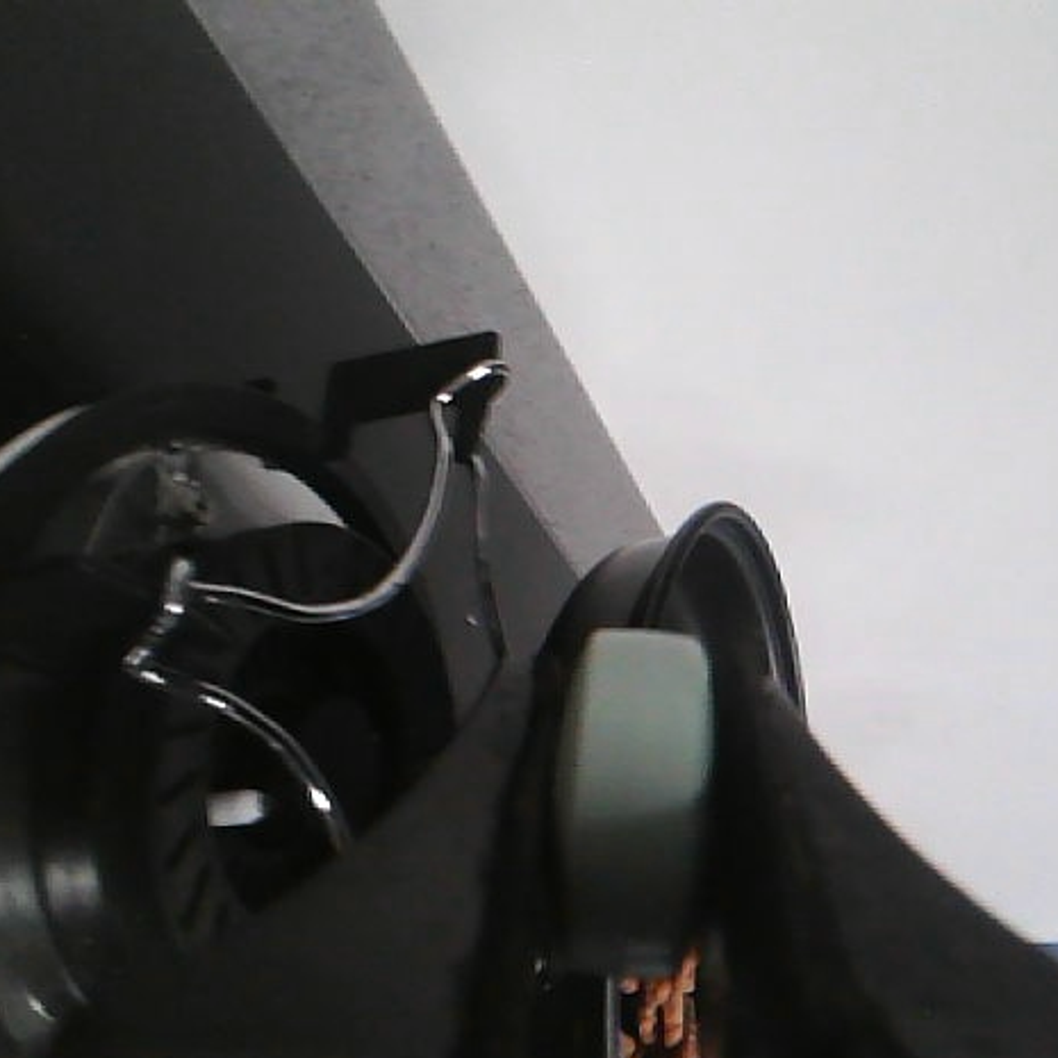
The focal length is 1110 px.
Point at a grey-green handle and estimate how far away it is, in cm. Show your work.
Position in the image: (631, 774)
Opposite edges: (618, 975), (641, 628)
Span in pixels = √((641 − 618)² + (975 − 628)²) = 348 px
Actual span ≈ 3.3 cm
Depth = focal length × actual span / span in pixels = 1110 × 3.3 / 348 = 10.5 cm
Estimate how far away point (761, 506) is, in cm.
59.8
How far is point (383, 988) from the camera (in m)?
0.060
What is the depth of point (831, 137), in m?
0.411
